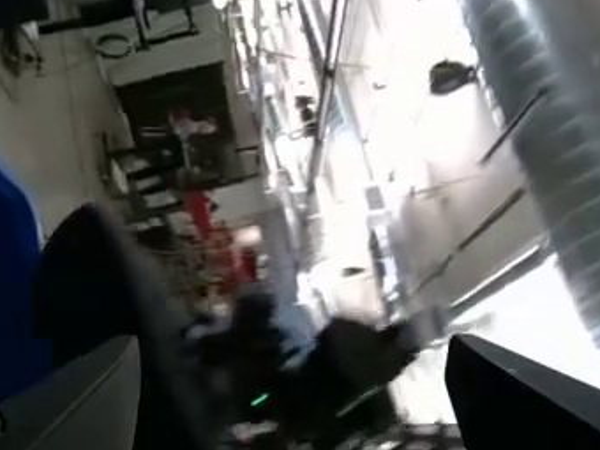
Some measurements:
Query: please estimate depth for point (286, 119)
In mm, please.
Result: 5644 mm
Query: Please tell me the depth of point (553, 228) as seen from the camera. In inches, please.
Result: 104.1 in
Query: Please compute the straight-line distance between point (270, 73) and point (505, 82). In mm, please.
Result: 3074 mm
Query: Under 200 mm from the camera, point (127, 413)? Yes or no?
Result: Yes
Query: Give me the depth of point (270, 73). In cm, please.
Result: 551.2 cm
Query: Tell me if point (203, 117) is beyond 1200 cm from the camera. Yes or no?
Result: No
